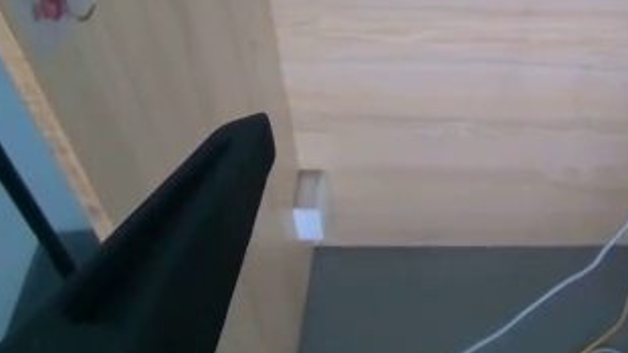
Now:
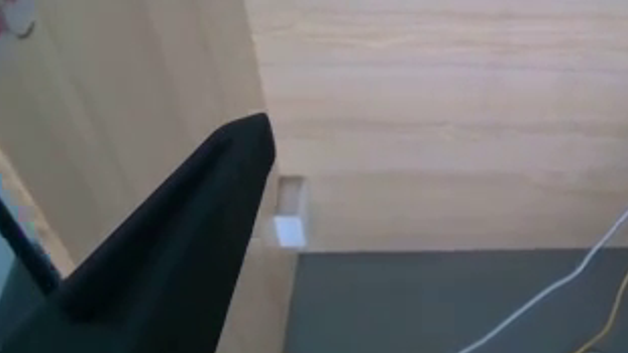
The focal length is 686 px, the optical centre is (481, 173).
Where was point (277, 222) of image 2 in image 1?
[296, 215]
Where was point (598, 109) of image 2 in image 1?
[614, 106]
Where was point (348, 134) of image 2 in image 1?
[367, 128]
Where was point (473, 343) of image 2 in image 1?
[487, 337]
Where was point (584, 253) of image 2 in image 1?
[597, 250]
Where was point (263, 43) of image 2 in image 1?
[287, 37]
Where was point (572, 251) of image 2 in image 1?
[585, 248]
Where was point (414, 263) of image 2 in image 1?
[429, 257]
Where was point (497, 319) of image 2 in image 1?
[511, 314]
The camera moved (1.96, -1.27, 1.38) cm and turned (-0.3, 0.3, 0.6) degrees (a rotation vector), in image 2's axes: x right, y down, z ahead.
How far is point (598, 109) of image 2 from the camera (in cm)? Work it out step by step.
Same point in image 1: (614, 106)
Lens distortion: small
Without the rotation = (614, 106) rotated by (0.3, -0.3, -0.6) degrees = (610, 101)
Disparity in x = 610 - 598 = 12 px
Pixels from centre = 610 - 481 = 129 px
Depth = (focal length · move right - pixels from centre · move ahead) / disparity = (686 · 1.96 - 129 · 1.38) / 12 = (1344.56 - 178.02) / 12 = 1166.54 / 12 = 97.2 cm
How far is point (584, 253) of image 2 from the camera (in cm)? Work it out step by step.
Same point in image 1: (597, 250)
Lens distortion: small
Without the rotation = (597, 250) rotated by (0.3, -0.3, -0.6) degrees = (594, 245)
Disparity in x = 594 - 584 = 10 px
Pixels from centre = 594 - 481 = 113 px
Depth = (focal length · move right - pixels from centre · move ahead) / disparity = (686 · 1.96 - 113 · 1.38) / 10 = (1344.56 - 155.94) / 10 = 1188.62 / 10 = 118.9 cm
